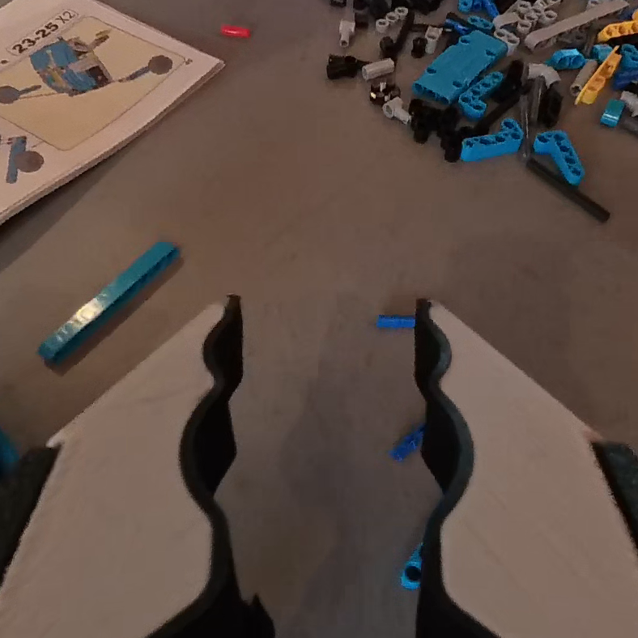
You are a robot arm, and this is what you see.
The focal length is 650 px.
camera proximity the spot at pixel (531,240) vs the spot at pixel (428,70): The spot at pixel (531,240)
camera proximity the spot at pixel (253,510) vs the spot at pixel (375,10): The spot at pixel (253,510)
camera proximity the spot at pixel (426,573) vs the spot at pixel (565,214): The spot at pixel (426,573)
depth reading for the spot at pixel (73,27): 14.8 inches
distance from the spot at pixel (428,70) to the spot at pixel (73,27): 7.7 inches
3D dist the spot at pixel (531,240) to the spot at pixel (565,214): 1.0 inches
